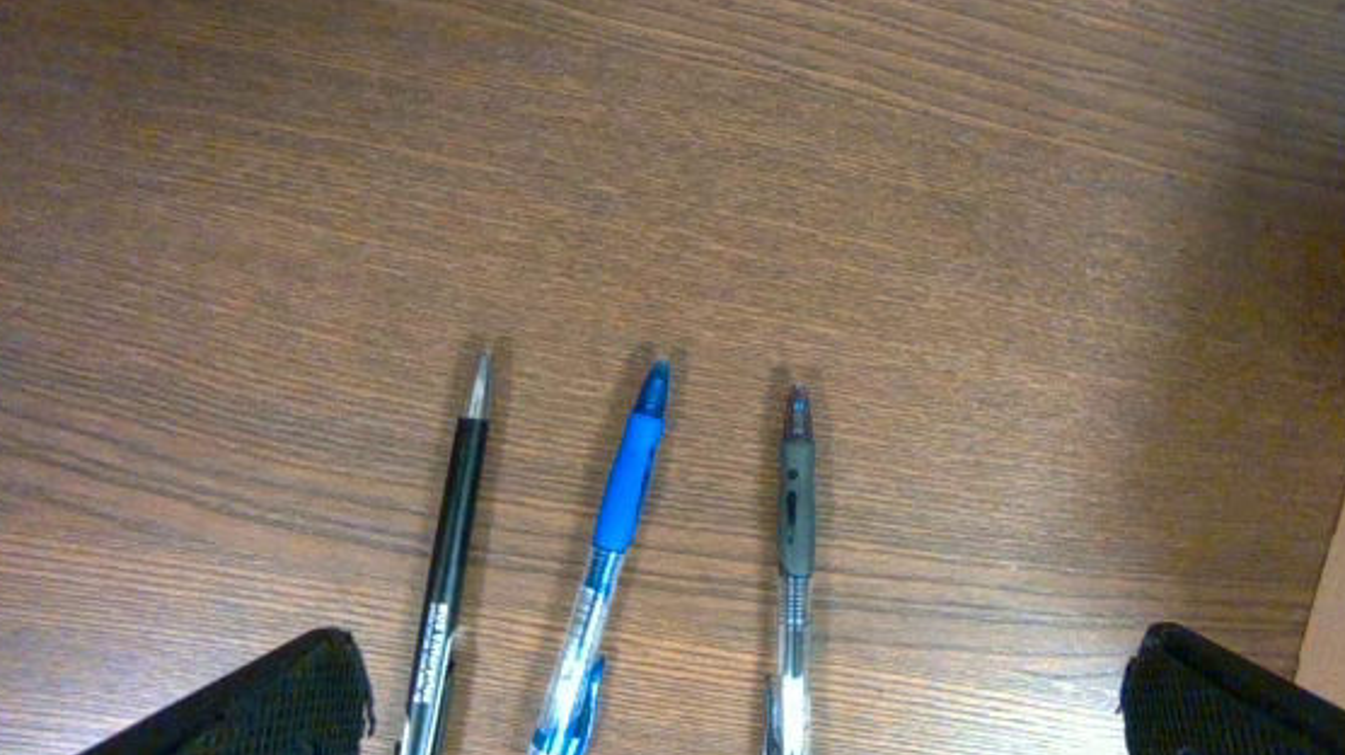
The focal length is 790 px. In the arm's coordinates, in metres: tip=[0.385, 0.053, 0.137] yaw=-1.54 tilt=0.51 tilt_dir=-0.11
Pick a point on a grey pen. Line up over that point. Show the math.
Grey pen: at (787, 751)
Spot straight below the gripper: (718, 524)
Gap right in the image ≈ 0.020 m
Gap up in the image ≈ -0.067 m
Image right, in the arm's axes = (cos(yaw), sin(yaw)) = (cos(-1.54), sin(-1.54)) = (0.031, -1.000)
Image up, in the arm's axes = (-sin(yaw), cos(yaw)) = (1.000, 0.031)
Move = gap right × image right + gap up × image up = 0.020 × (0.031, -1.000) + (-0.067) × (1.000, 0.031) = (-0.066, -0.022) m
New position = tip + move = (0.385, 0.053) + (-0.066, -0.022) = (0.319, 0.031) m
Distance to move = √((-0.066)² + (-0.022)²) = 0.070 m
Already lined up (within 0.02 m)? 0.070 ≥ 0.02, so no
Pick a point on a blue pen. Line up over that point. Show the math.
Blue pen: at (567, 724)
Spot straight below the gripper: (718, 524)
Gap right in the image ≈ -0.044 m
Gap up in the image ≈ -0.057 m
Image right, in the arm's axes = (cos(yaw), sin(yaw)) = (cos(-1.54), sin(-1.54)) = (0.031, -1.000)
Image up, in the arm's axes = (-sin(yaw), cos(yaw)) = (1.000, 0.031)
Move = gap right × image right + gap up × image up = -0.044 × (0.031, -1.000) + (-0.057) × (1.000, 0.031) = (-0.058, 0.042) m
New position = tip + move = (0.385, 0.053) + (-0.058, 0.042) = (0.327, 0.095) m
Distance to move = √((-0.058)² + 0.042²) = 0.072 m
Already lined up (within 0.02 m)? 0.072 ≥ 0.02, so no
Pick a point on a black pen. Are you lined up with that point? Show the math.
Black pen: at (431, 683)
Spot straight below the gripper: (718, 524)
Gap right in the image ≈ -0.081 m
Gap up in the image ≈ -0.044 m
Image right, in the arm's axes = (cos(yaw), sin(yaw)) = (cos(-1.54), sin(-1.54)) = (0.031, -1.000)
Image up, in the arm's axes = (-sin(yaw), cos(yaw)) = (1.000, 0.031)
Move = gap right × image right + gap up × image up = -0.081 × (0.031, -1.000) + (-0.044) × (1.000, 0.031) = (-0.047, 0.080) m
New position = tip + move = (0.385, 0.053) + (-0.047, 0.080) = (0.338, 0.133) m
Distance to move = √((-0.047)² + 0.080²) = 0.093 m
Lined up (within 0.02 m)? 0.093 ≥ 0.02, so no
